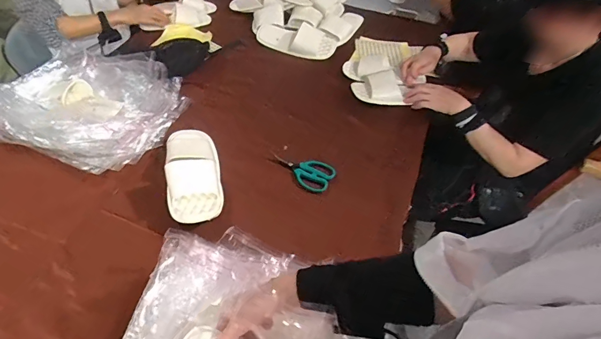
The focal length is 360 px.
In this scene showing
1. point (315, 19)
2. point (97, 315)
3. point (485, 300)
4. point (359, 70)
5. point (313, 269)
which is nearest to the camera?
point (485, 300)

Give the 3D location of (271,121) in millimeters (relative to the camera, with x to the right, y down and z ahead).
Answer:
(-75, -124, 936)

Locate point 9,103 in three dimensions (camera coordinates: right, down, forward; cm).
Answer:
(-69.1, -15.7, 85.9)

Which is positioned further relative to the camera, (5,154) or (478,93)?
(478,93)

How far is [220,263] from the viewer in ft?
1.926

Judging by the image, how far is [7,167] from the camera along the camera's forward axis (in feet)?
2.550

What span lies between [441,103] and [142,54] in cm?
82.0

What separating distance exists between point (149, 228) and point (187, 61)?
1.862 ft

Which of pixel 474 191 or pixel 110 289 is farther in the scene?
pixel 474 191

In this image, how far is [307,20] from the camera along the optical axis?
1236 mm

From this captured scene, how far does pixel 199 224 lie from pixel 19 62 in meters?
1.054

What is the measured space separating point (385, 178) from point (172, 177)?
0.475 meters

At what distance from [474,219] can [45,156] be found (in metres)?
1.231

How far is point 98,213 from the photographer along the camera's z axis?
0.717 m

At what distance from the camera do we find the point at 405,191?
0.836 meters

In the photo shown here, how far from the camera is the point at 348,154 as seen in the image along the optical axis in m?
0.880

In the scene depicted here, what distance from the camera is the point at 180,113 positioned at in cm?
94.1

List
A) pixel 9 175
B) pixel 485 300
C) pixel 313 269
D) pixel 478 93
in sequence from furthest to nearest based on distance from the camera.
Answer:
1. pixel 478 93
2. pixel 9 175
3. pixel 313 269
4. pixel 485 300

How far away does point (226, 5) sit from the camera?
52.54 inches

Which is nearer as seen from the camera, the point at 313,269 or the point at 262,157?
the point at 313,269

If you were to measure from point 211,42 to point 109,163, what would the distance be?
0.542 m

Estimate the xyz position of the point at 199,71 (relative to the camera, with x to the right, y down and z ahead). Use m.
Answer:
(-0.298, -0.290, 1.070)

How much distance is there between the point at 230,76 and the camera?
1.069 m
